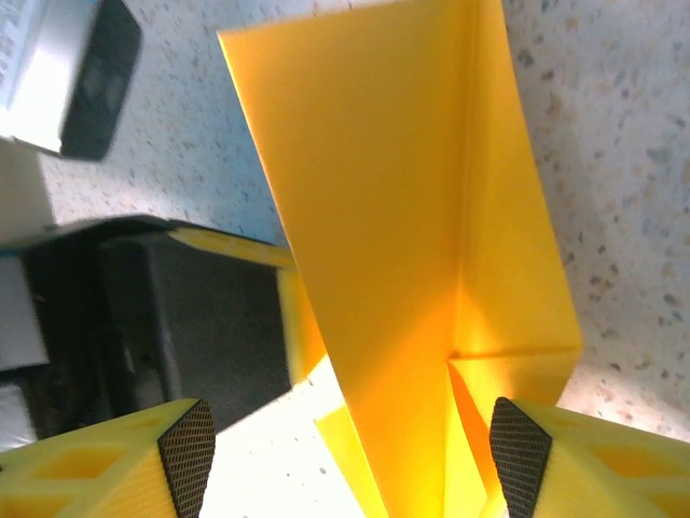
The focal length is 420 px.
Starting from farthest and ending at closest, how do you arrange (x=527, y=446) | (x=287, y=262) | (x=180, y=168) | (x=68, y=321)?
(x=180, y=168), (x=287, y=262), (x=68, y=321), (x=527, y=446)

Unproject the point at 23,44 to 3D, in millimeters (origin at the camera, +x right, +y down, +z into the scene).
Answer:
(-74, -50, 96)

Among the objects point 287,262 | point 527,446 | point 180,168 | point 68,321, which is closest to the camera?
point 527,446

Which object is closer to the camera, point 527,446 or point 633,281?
point 527,446

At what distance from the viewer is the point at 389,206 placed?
10.6 cm

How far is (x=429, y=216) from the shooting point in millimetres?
110

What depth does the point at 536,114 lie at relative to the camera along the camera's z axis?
10.9 cm

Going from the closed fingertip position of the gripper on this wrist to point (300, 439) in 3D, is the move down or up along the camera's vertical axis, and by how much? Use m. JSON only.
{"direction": "down", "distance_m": 0.040}

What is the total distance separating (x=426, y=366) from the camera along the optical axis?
11.8 cm

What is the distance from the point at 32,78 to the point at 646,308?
153mm

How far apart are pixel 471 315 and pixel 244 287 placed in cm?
6.2

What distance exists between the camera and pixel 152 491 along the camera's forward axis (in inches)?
2.64

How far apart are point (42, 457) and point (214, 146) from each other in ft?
0.514

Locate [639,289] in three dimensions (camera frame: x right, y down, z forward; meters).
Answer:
(0.069, 0.006, 0.098)

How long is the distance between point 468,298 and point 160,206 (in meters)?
0.184

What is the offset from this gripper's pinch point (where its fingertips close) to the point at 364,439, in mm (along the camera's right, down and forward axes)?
(4, 15, 25)

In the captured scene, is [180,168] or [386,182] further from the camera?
[180,168]

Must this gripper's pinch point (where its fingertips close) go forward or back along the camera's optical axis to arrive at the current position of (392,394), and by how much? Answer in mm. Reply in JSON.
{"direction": "forward", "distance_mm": 24}

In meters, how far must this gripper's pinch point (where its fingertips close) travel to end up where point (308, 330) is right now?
0.032

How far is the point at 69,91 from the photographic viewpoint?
3.93 inches

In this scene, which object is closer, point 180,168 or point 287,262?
point 287,262

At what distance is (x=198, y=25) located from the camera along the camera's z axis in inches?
7.65

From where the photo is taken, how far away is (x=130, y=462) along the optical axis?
6.3 centimetres

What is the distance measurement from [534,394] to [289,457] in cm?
11.8

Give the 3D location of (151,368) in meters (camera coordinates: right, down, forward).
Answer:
(-0.054, 0.029, 0.115)

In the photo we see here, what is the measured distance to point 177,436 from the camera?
0.249 ft

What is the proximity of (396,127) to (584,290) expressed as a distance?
0.062m
